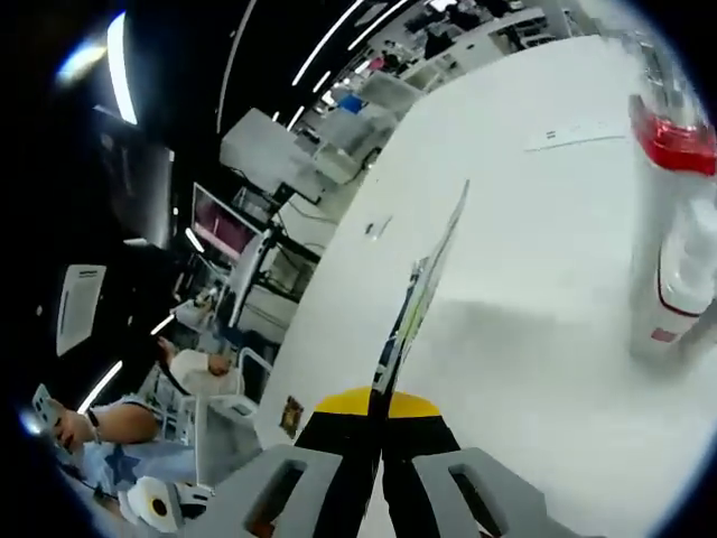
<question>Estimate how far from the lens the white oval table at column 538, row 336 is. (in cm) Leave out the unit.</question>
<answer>13.9</answer>
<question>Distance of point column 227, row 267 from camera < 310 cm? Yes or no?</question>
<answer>Yes.</answer>
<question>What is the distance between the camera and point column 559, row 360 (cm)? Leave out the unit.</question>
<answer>11.8</answer>
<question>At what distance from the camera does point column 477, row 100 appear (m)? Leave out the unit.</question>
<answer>0.377</answer>
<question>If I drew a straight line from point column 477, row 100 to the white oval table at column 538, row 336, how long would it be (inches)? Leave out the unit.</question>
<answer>20.3</answer>
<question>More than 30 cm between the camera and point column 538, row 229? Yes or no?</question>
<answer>No.</answer>
